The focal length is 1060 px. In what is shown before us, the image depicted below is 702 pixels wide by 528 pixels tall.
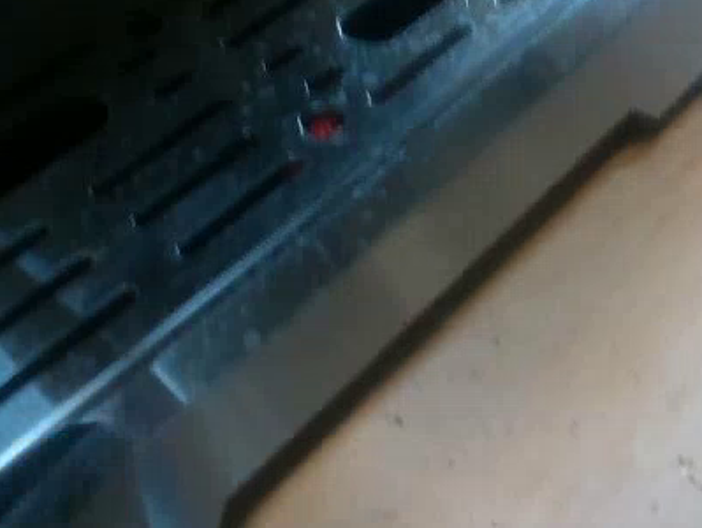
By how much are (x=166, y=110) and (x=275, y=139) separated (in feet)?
0.102

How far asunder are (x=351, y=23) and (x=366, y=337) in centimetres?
9.0

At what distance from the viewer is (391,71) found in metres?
0.266

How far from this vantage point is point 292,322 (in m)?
0.230

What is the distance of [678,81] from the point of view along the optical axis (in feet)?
0.982

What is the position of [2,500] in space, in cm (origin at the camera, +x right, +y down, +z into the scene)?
(-3.1, 2.1, 10.1)

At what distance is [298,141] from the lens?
25.5 cm

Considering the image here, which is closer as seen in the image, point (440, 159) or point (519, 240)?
point (440, 159)

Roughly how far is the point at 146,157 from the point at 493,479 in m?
0.111

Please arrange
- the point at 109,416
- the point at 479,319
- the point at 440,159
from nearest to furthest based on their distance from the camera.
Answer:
the point at 109,416, the point at 440,159, the point at 479,319

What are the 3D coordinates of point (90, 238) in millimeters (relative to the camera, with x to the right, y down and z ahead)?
(-57, -6, 242)

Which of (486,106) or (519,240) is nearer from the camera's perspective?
(486,106)

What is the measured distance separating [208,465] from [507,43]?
125 millimetres

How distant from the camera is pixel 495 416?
25.9cm

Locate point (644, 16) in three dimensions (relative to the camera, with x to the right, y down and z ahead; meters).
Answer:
(0.078, -0.066, 0.277)

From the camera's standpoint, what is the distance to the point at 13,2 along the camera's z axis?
0.965 feet

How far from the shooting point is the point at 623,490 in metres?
0.241

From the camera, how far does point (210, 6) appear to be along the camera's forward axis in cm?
29.6

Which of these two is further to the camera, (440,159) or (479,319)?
(479,319)

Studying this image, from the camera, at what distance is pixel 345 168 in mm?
247

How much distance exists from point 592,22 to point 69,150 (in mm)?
135

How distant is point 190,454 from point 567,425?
0.297 ft

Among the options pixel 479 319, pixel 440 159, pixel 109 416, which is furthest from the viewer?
pixel 479 319
